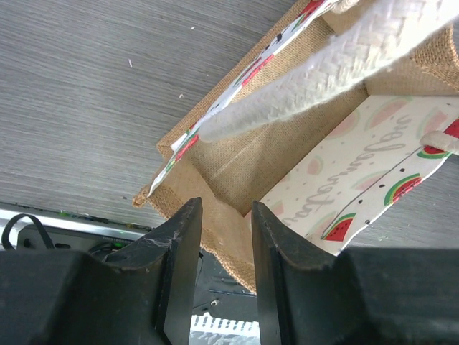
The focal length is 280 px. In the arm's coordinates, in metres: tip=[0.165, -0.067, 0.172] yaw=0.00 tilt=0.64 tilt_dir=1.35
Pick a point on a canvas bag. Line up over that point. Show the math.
Canvas bag: at (233, 172)
Where the gripper would land: (202, 151)
Gap right in the image ≈ 0.034 m
Gap up in the image ≈ -0.025 m
Image right, in the arm's axes = (cos(yaw), sin(yaw)) = (cos(0.00), sin(0.00)) = (1.000, 0.000)
Image up, in the arm's axes = (-sin(yaw), cos(yaw)) = (0.000, 1.000)
Move = gap right × image right + gap up × image up = 0.034 × (1.000, 0.000) + (-0.025) × (0.000, 1.000) = (0.034, -0.025) m
Target = tip + move = (0.165, -0.067) + (0.034, -0.025) = (0.199, -0.092) m
Distance to move = √(0.034² + (-0.025)²) = 0.042 m
Lined up already (within 0.02 m)? 0.042 ≥ 0.02, so no
